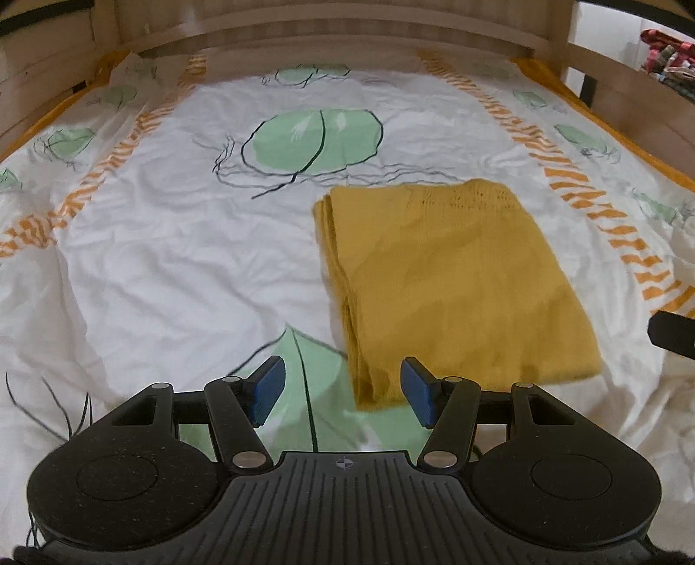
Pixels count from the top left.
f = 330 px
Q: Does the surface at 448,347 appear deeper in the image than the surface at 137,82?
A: no
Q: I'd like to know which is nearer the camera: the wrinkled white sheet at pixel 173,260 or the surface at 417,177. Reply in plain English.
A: It looks like the wrinkled white sheet at pixel 173,260 is nearer.
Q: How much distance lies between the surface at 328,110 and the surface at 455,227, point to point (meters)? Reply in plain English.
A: About 0.399 metres, straight-line.
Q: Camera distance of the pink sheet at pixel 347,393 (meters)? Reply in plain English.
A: I can't tell, because I don't see any pink sheet.
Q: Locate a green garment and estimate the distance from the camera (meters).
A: I don't see a green garment.
